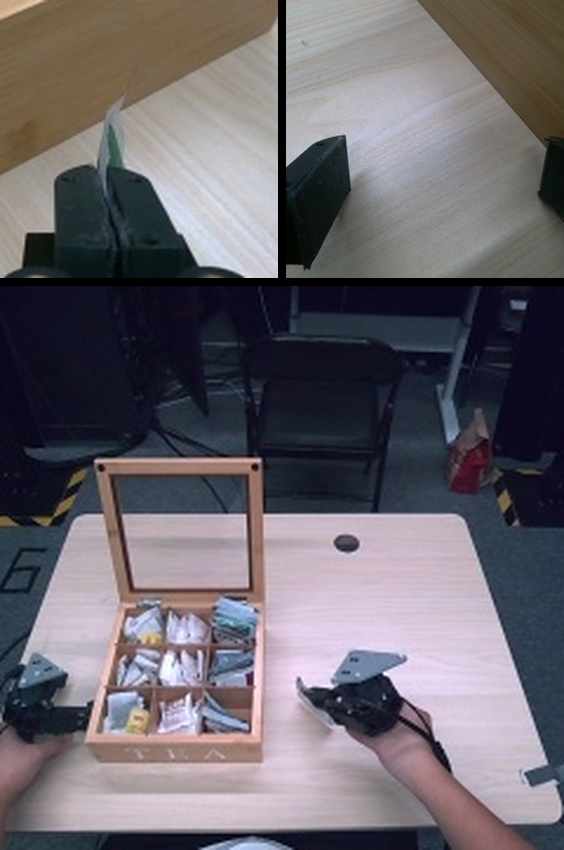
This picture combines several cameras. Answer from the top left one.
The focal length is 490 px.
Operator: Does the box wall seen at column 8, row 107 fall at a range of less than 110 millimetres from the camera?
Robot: No.
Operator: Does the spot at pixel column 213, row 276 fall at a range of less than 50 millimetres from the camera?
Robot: No.
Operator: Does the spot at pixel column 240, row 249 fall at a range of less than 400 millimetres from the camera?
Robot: Yes.
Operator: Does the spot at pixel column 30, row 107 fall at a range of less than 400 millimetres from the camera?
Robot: Yes.
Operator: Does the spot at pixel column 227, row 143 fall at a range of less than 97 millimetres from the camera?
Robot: No.
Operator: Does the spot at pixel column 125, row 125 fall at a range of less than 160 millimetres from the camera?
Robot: No.
